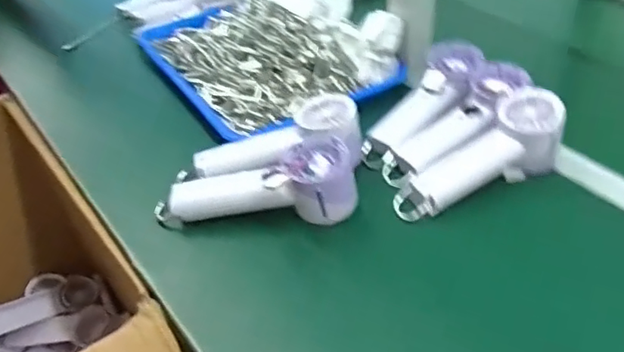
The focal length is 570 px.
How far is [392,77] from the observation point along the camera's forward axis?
2.341ft

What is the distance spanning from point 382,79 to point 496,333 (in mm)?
329

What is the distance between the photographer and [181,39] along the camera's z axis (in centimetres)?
81.5

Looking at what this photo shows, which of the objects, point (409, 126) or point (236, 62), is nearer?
point (409, 126)

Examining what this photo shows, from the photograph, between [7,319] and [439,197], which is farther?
[7,319]

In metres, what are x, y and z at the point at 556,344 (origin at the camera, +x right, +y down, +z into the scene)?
(0.231, 0.159, 0.528)

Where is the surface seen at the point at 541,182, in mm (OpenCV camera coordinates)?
(238, 6, 579)

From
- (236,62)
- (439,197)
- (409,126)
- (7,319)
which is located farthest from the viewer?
(7,319)

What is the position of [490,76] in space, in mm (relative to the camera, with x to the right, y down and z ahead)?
(200, -112, 628)

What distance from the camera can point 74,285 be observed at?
97.0cm

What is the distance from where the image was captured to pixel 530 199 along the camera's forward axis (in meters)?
0.577

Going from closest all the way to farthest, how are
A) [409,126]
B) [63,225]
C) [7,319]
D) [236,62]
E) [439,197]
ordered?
[439,197], [409,126], [236,62], [7,319], [63,225]

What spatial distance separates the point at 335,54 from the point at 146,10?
0.367 metres

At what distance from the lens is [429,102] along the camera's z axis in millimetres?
643

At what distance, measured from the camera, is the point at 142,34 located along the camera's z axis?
33.07 inches

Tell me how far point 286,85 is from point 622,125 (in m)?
0.679

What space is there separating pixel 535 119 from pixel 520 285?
0.541 ft

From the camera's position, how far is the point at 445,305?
56.6 centimetres

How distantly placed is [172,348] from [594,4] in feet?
2.921

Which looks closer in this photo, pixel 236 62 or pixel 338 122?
pixel 338 122

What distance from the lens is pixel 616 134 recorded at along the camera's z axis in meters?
1.029

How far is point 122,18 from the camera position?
36.33 inches

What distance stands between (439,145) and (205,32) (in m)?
0.393
